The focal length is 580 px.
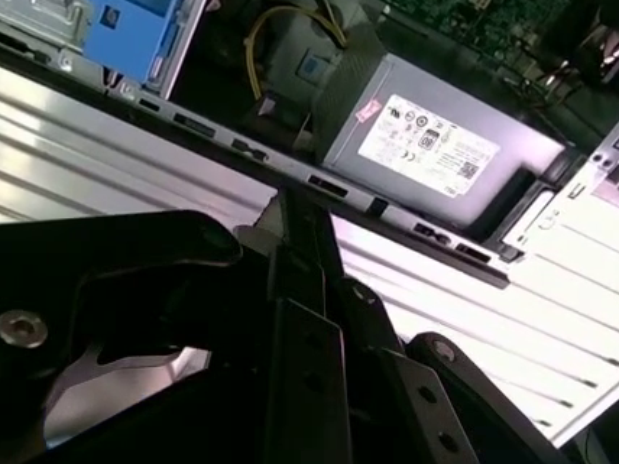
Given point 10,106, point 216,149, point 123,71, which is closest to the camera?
point 123,71

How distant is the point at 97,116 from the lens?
0.520m

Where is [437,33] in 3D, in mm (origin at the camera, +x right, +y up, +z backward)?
(101, 157, -474)

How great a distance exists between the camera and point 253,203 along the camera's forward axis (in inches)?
22.58

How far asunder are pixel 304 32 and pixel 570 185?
239mm

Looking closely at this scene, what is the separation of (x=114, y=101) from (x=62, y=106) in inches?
8.35

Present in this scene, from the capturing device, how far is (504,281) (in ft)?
1.330

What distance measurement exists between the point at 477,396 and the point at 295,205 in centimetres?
6.8

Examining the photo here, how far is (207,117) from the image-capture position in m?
0.347

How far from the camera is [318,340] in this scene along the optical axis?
96 mm

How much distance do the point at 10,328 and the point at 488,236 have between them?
1.205 ft

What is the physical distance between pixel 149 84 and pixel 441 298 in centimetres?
41.7

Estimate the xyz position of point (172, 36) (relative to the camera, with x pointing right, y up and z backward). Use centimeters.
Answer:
(-7.8, 11.0, -32.3)

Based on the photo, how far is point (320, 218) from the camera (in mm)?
155

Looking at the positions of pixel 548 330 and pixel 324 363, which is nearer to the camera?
pixel 324 363

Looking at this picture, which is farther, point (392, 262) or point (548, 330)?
point (548, 330)

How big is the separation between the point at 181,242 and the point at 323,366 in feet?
0.125

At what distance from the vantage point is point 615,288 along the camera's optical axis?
63.3cm

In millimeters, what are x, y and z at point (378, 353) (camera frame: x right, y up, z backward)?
(12, -22, -105)

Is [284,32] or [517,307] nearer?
[284,32]

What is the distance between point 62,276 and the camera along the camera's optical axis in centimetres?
8.5

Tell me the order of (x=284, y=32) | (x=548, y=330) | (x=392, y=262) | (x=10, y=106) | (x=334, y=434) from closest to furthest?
1. (x=334, y=434)
2. (x=284, y=32)
3. (x=10, y=106)
4. (x=392, y=262)
5. (x=548, y=330)

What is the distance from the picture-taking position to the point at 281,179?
367mm
